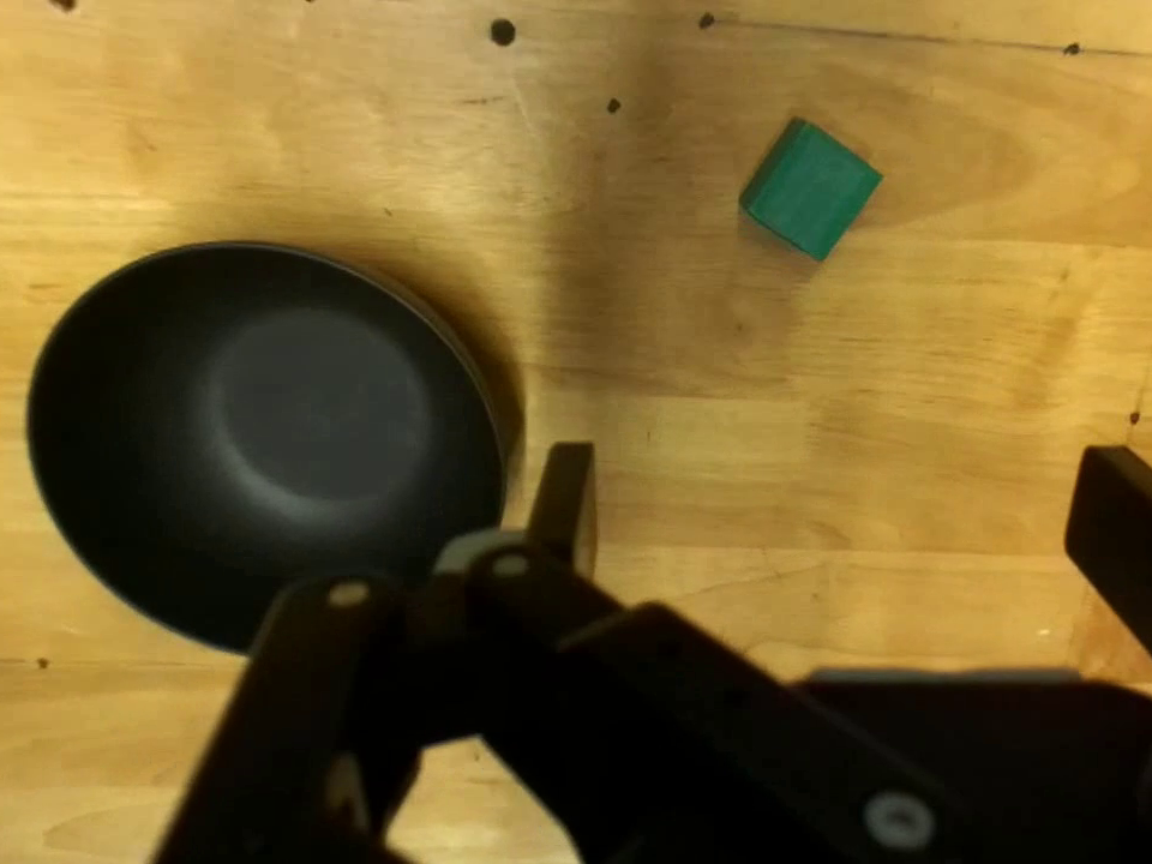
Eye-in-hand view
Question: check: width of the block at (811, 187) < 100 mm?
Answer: Yep.

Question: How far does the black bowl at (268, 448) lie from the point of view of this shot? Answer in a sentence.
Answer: The distance between the lens and the black bowl at (268, 448) is 393 mm.

